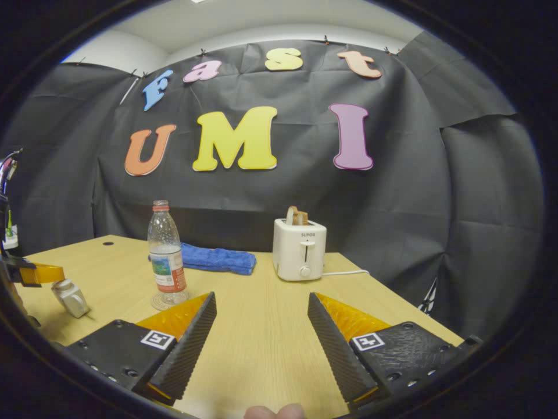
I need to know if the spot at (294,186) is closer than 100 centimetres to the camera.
yes

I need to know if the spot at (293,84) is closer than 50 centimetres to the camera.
no

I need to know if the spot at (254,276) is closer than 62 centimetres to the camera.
yes

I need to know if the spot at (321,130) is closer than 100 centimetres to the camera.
yes

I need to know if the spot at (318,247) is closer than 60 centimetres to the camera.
yes

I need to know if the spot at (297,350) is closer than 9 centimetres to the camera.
no

